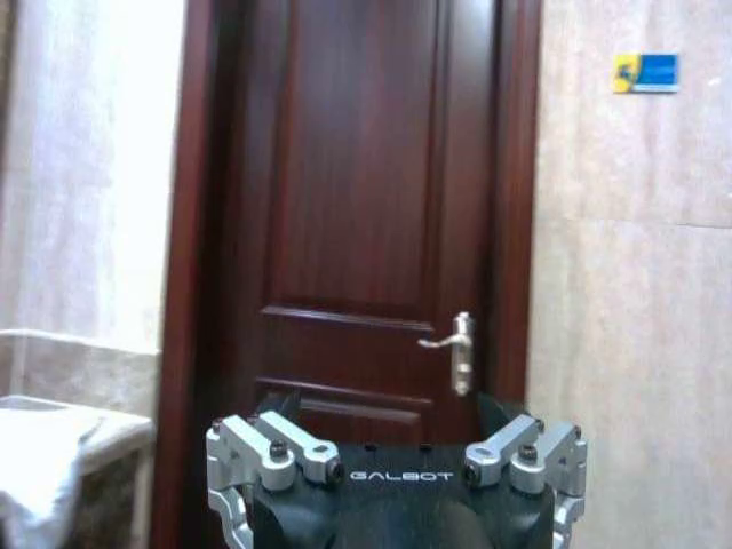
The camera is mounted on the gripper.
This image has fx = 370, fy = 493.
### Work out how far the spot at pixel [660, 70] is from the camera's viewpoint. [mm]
728 mm.

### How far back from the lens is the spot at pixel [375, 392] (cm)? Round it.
85 cm.

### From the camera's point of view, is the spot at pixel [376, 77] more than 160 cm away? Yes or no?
No.

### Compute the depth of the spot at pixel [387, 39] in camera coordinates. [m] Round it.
0.89 m.

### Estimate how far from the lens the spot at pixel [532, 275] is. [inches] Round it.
29 in.

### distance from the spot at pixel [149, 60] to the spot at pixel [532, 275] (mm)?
935 mm.

